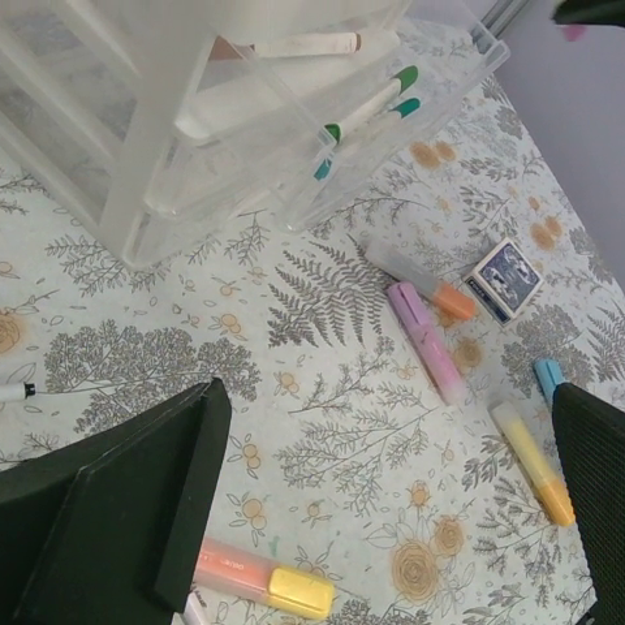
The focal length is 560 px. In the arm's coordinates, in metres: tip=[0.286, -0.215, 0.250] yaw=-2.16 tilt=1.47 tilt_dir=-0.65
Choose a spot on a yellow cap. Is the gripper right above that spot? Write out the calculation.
Yellow cap: pixel (551, 494)
Where the gripper would land: (160, 544)
Offset right in the picture ≈ 0.311 m
Offset up in the picture ≈ 0.074 m
Picture right, in the arm's axes = (cos(yaw), sin(yaw)) = (cos(-2.16), sin(-2.16)) = (-0.556, -0.831)
Picture up, in the arm's axes = (-sin(yaw), cos(yaw)) = (0.831, -0.556)
Move = offset right × picture right + offset up × picture up = 0.311 × (-0.556, -0.831) + 0.074 × (0.831, -0.556) = (-0.111, -0.300) m
New position = tip + move = (0.286, -0.215) + (-0.111, -0.300) = (0.175, -0.515) m
Length of the move = √((-0.111)² + (-0.300)²) = 0.320 m
Lined up (within 0.02 m)? 0.320 ≥ 0.02, so no
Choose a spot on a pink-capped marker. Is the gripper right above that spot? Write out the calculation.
Pink-capped marker: pixel (409, 306)
Where the gripper would land: (160, 544)
Offset right in the picture ≈ 0.160 m
Offset up in the picture ≈ 0.213 m
Picture right, in the arm's axes = (cos(yaw), sin(yaw)) = (cos(-2.16), sin(-2.16)) = (-0.556, -0.831)
Picture up, in the arm's axes = (-sin(yaw), cos(yaw)) = (0.831, -0.556)
Move = offset right × picture right + offset up × picture up = 0.160 × (-0.556, -0.831) + 0.213 × (0.831, -0.556) = (0.088, -0.251) m
New position = tip + move = (0.286, -0.215) + (0.088, -0.251) = (0.374, -0.466) m
Length of the move = √(0.088² + (-0.251)²) = 0.266 m
Lined up (within 0.02 m)? 0.266 ≥ 0.02, so no
